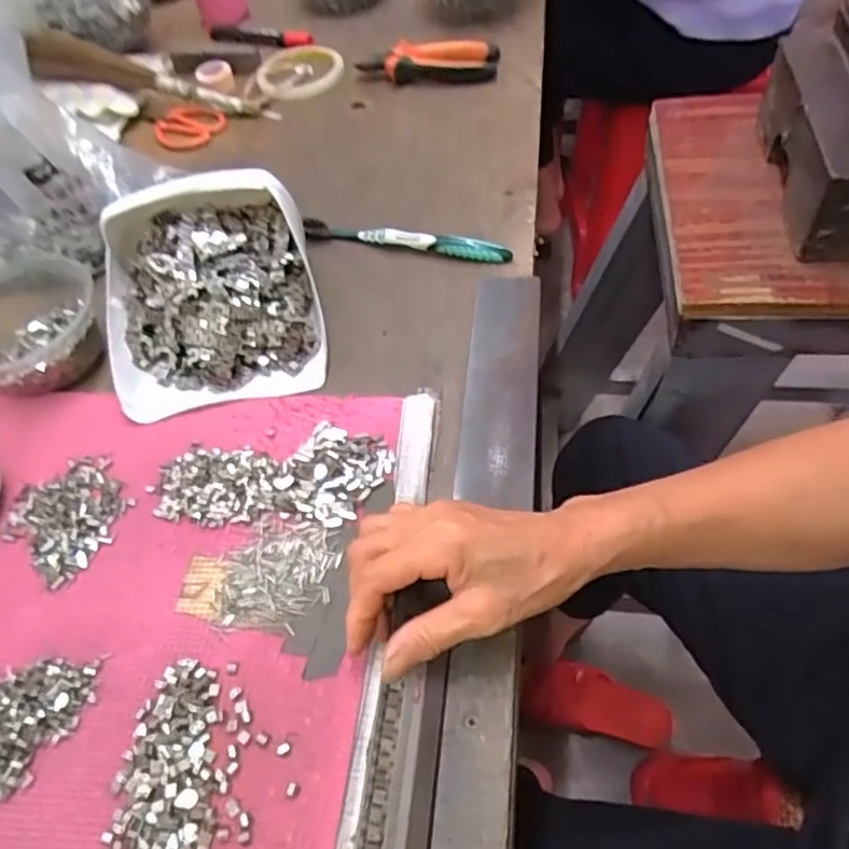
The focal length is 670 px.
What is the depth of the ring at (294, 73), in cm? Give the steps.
Opposite edges: (255, 81), (344, 66)
Actual size ≈ 10.1 cm
Size in pixels = √((344 - 255)² + (81 - 66)²) = 90 px
Depth = focal length · actual size / size in pixels = 670 · 10.1 / 90 = 75.2 cm
